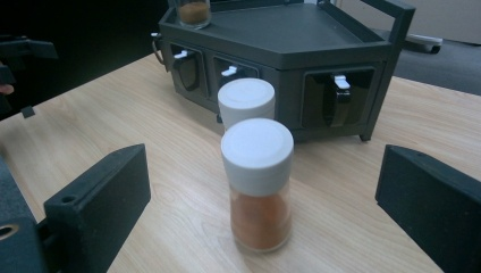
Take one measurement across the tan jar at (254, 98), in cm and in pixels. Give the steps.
True size ≈ 6.2 cm
Endpoints: (219, 107), (275, 94)
Size in the image = √((275 - 219)² + (107 - 94)²) = 57 px
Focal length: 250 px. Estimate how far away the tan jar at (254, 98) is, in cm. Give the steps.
Distance from the camera = focal length × true size / size in the image = 250 × 6.2 / 57 = 27.2 cm
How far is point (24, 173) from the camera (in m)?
0.421
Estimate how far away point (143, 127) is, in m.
0.491
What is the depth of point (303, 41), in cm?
38.7
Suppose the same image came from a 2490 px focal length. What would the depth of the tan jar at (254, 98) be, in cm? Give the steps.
Distance from the camera = focal length × true size / size in the image = 2490 × 6.2 / 57 = 270.8 cm
